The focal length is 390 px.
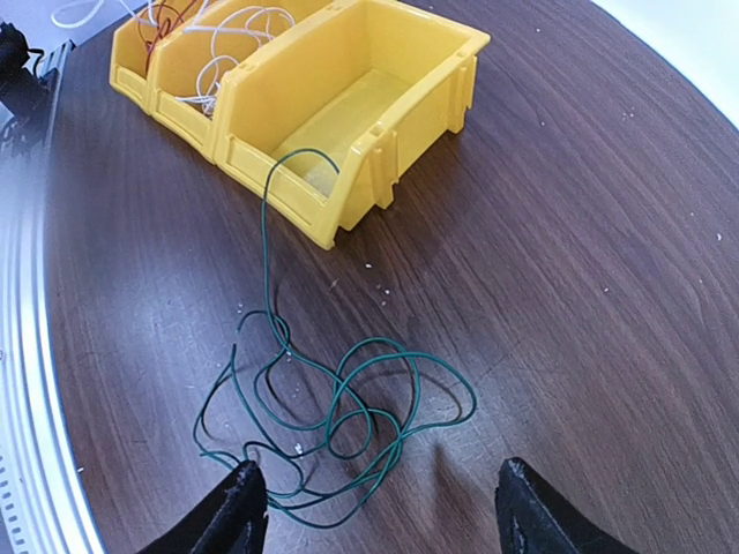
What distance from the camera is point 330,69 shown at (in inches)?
11.37

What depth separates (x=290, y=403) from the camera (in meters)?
0.226

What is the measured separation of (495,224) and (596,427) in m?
0.150

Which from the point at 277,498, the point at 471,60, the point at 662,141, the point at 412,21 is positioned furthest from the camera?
the point at 662,141

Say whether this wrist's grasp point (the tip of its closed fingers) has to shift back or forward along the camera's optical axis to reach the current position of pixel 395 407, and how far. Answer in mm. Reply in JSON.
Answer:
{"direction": "forward", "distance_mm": 128}

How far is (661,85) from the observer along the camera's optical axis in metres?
0.305

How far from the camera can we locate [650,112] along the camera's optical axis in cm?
29.2

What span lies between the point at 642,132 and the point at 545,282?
0.632 ft

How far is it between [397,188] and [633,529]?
28.5 cm

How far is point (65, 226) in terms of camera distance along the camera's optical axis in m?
0.303

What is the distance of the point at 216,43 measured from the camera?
0.302 metres

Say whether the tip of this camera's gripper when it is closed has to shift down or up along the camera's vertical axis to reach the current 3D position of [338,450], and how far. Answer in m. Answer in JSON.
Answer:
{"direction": "down", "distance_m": 0.049}

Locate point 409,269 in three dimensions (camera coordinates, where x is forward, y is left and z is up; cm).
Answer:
(25.2, -2.2, 0.3)

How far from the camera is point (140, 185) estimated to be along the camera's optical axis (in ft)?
1.011

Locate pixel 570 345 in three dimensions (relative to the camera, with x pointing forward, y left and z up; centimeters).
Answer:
(22.2, -12.3, -4.5)

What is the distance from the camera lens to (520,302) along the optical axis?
237mm

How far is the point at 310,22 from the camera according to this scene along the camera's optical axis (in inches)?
9.87

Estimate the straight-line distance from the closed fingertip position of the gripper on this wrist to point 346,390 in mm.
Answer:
134

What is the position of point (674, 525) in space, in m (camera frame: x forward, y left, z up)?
(0.166, -0.196, -0.164)

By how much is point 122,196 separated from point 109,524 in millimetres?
278

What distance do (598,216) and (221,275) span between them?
277 mm

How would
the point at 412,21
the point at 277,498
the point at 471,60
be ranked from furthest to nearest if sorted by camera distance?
the point at 412,21, the point at 471,60, the point at 277,498

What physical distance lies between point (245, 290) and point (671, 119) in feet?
1.358

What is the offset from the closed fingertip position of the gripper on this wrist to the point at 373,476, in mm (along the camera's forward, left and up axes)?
(113, 3, -61)

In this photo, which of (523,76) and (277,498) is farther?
(523,76)
